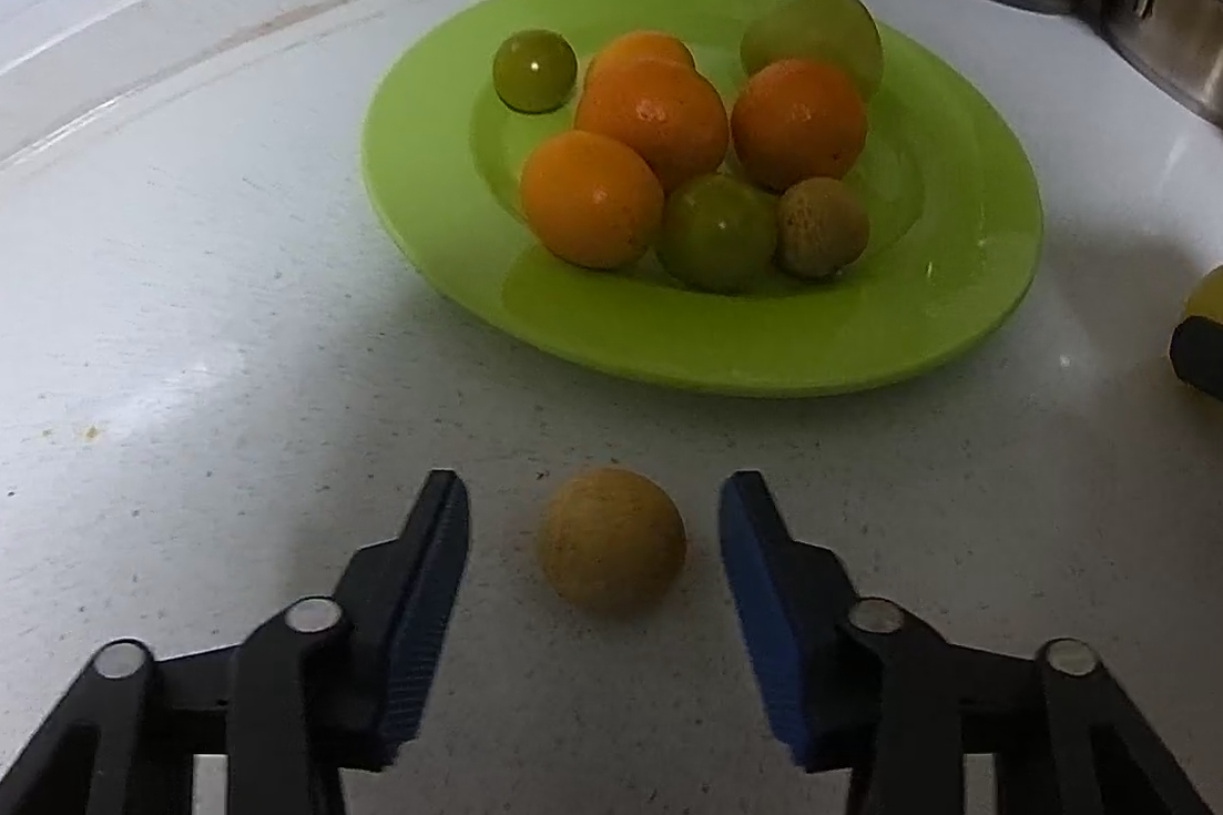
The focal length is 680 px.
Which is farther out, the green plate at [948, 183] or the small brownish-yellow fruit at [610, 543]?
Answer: the green plate
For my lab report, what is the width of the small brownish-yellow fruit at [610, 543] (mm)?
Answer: about 27 mm
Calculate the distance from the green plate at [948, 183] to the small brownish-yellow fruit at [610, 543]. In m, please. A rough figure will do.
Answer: about 0.16 m
